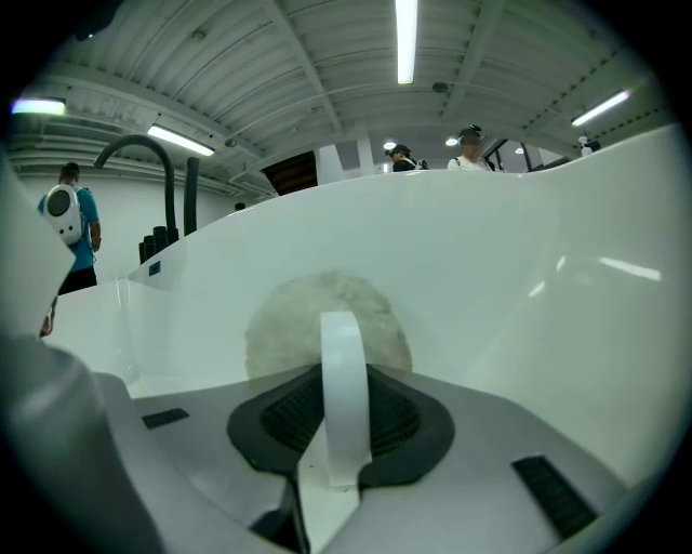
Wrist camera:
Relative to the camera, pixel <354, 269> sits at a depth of 13cm.
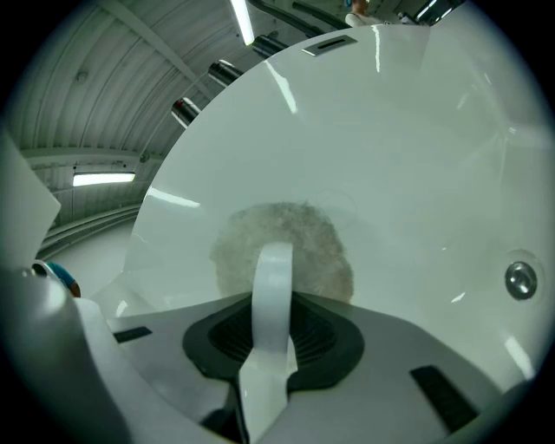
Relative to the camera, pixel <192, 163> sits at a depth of 15cm.
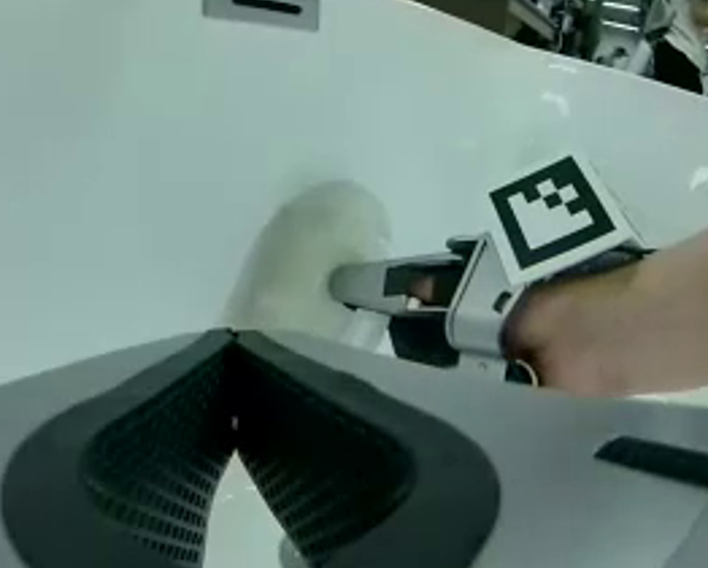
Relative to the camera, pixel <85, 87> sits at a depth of 17cm.
